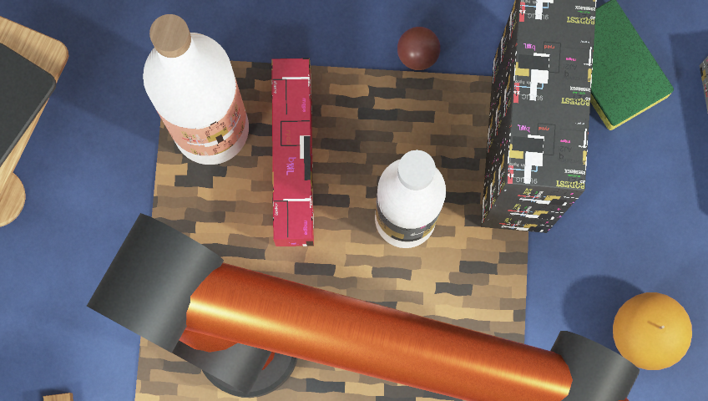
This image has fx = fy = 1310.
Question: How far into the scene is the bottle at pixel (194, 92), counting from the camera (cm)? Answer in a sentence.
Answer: Measured from the camera, the bottle at pixel (194, 92) is 109 centimeters away.

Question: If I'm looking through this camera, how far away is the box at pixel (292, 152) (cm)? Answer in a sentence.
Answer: The box at pixel (292, 152) has a depth from the camera of 125 centimeters.

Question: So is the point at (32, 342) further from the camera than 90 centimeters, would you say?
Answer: Yes.

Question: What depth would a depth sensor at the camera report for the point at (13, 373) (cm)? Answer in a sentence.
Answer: The point at (13, 373) lies at roughly 126 centimeters from the camera.

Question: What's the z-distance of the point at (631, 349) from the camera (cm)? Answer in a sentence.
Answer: The z-distance from the camera to the point at (631, 349) is 121 centimeters.

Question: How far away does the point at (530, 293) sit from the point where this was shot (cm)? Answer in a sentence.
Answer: The camera is separated from the point at (530, 293) by 127 centimeters.

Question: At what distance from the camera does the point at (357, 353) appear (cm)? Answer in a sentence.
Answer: The point at (357, 353) has a depth from the camera of 101 centimeters.

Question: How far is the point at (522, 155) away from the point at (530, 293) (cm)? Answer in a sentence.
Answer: In the real scene, the point at (522, 155) and the point at (530, 293) are separated by 24 centimeters, point to point.

